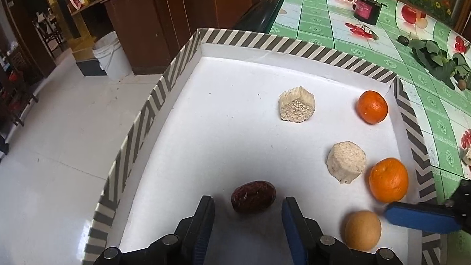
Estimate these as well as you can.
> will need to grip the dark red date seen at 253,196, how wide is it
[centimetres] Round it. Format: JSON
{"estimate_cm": 2}
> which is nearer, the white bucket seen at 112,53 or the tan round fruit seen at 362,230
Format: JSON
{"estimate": "tan round fruit"}
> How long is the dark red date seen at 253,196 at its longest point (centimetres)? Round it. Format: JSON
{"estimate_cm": 3}
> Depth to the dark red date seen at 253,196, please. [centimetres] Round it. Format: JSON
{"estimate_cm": 12}
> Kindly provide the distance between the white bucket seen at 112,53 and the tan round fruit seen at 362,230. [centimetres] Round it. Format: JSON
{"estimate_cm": 175}
